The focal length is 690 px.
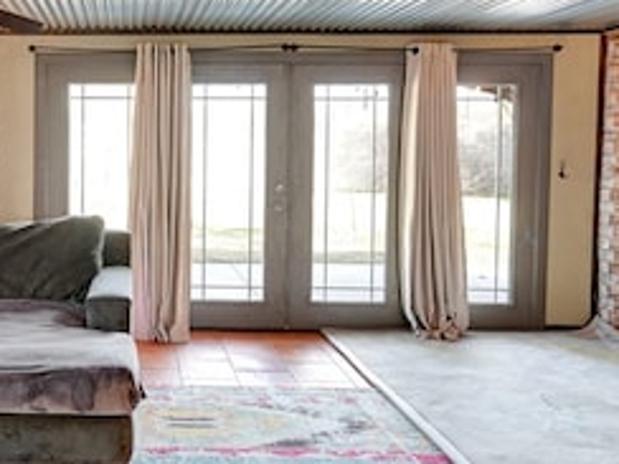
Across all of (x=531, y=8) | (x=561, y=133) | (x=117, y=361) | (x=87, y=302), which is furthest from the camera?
(x=561, y=133)

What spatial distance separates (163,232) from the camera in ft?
16.6

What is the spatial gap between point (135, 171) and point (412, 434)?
2.51 metres

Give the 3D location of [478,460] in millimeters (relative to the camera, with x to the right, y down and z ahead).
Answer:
(671, 990, 3526)

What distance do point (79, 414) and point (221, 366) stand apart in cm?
179

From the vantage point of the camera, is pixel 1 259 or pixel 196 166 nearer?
pixel 1 259

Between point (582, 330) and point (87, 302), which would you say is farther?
point (582, 330)

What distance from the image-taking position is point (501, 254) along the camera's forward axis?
5941mm

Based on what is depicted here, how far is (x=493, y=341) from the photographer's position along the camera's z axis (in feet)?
18.4

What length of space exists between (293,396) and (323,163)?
79.0 inches

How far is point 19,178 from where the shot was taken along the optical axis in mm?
4950

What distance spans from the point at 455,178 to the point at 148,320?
2.47 meters

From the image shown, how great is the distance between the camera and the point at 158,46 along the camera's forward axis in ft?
16.2

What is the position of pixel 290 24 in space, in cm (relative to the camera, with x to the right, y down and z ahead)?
(-16, -151, 505)

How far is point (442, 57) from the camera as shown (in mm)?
5430

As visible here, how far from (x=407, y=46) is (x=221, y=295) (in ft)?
7.66

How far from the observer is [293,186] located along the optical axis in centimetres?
543

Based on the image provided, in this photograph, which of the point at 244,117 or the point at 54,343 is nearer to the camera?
the point at 54,343

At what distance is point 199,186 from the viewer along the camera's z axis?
5.29m

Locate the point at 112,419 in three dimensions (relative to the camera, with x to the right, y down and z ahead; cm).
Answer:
(-85, 80, 292)

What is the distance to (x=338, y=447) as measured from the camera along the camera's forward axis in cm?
353

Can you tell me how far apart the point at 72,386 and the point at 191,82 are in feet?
9.56

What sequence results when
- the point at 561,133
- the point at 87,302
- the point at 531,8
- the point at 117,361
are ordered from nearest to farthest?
1. the point at 117,361
2. the point at 87,302
3. the point at 531,8
4. the point at 561,133
